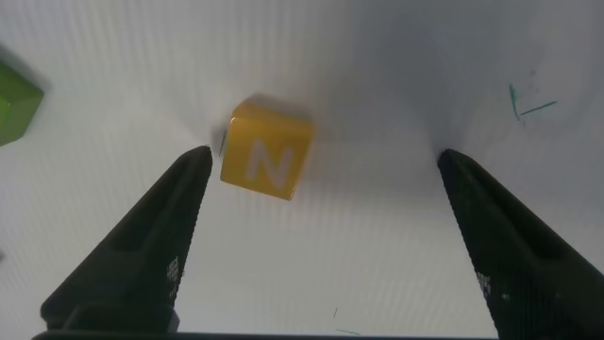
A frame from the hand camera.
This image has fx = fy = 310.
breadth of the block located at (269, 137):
0.030 meters.
